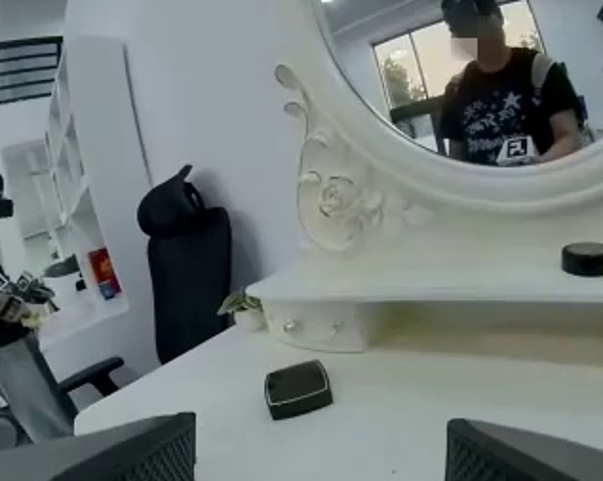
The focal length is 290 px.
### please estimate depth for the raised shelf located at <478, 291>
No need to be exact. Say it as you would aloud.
Two hundred twenty millimetres

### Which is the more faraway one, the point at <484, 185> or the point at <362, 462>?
The point at <484, 185>

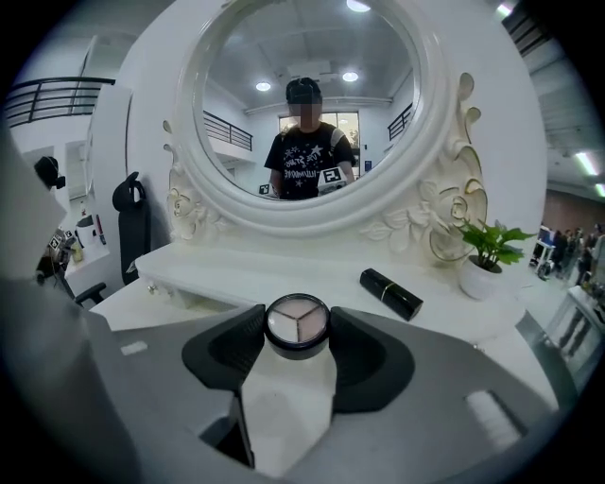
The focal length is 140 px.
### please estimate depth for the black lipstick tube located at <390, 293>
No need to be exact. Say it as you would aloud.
One hundred twenty-seven millimetres

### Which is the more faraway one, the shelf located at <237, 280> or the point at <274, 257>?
The point at <274, 257>

